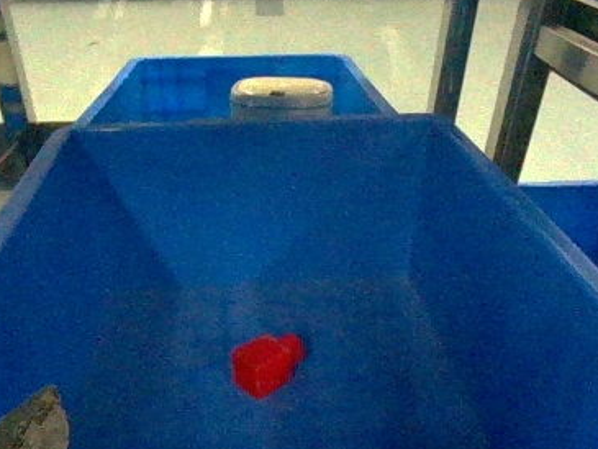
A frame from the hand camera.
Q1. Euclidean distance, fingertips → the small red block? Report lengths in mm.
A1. 422 mm.

